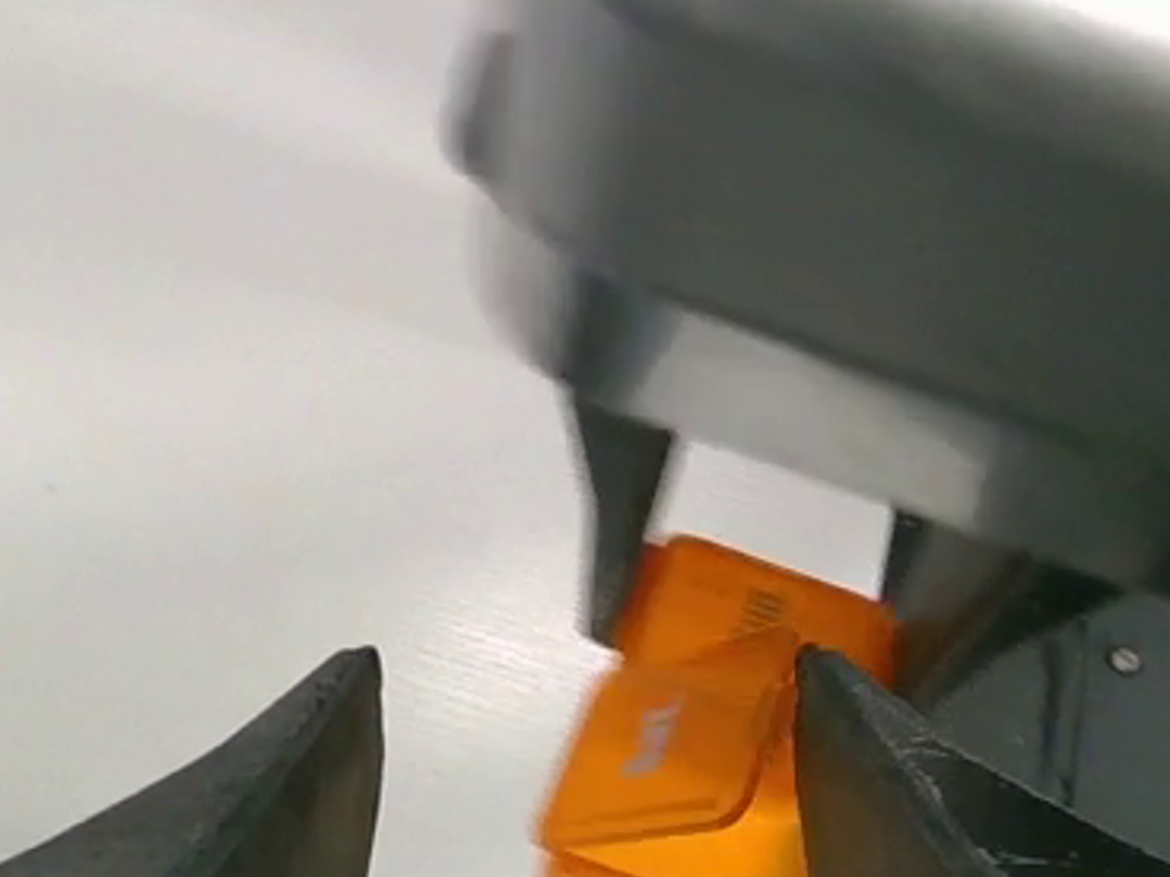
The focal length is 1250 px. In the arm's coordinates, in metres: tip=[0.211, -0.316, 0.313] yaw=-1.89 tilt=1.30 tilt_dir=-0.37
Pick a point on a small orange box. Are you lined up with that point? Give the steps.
Small orange box: pixel (672, 834)
Spot straight below the gripper: (555, 734)
Offset right in the picture: about 0.016 m
Offset up in the picture: about -0.014 m
Picture right, in the arm's axes = (cos(yaw), sin(yaw)) = (cos(-1.89), sin(-1.89)) = (-0.314, -0.949)
Picture up, in the arm's axes = (-sin(yaw), cos(yaw)) = (0.949, -0.314)
Move = offset right * picture right + offset up * picture up = 0.016 * (-0.314, -0.949) + (-0.014) * (0.949, -0.314) = (-0.018, -0.011) m
Goal = tip + move = (0.211, -0.316) + (-0.018, -0.011) = (0.193, -0.327) m
Distance to move = sqrt((-0.018)^2 + (-0.011)^2) = 0.021 m
Lined up (within 0.02 m)? 0.021 >= 0.02, so no
